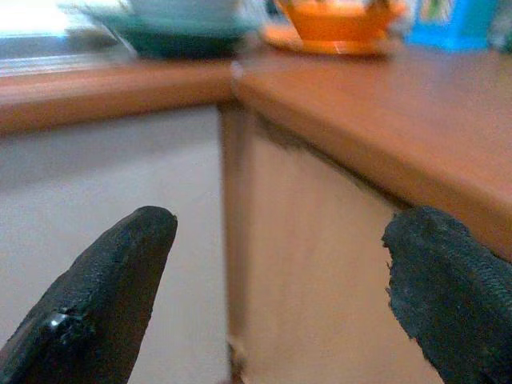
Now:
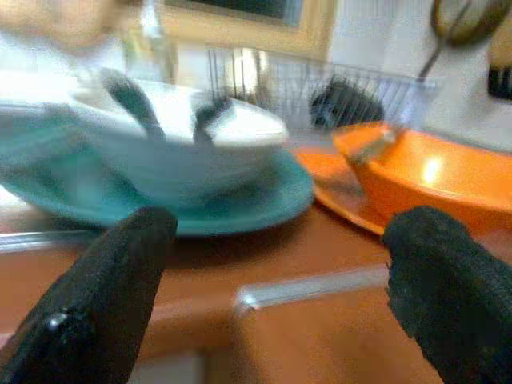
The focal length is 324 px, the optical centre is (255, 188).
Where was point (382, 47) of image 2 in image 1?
out of view
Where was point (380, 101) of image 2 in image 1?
out of view
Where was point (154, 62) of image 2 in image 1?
out of view
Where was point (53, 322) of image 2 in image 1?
on the gripper
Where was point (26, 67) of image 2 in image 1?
out of view
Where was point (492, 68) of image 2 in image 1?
out of view
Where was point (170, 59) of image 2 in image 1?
out of view
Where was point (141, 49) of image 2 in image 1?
out of view
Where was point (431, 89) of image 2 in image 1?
out of view
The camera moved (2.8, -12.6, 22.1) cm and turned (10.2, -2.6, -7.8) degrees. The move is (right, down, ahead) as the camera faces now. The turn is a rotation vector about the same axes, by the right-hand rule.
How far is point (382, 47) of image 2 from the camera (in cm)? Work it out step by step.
Match in image 1: out of view, so can't triangulate
Depth by eye ≈ 80.1 cm
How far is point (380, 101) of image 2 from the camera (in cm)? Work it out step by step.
Match in image 1: out of view, so can't triangulate
Depth by eye ≈ 53.0 cm
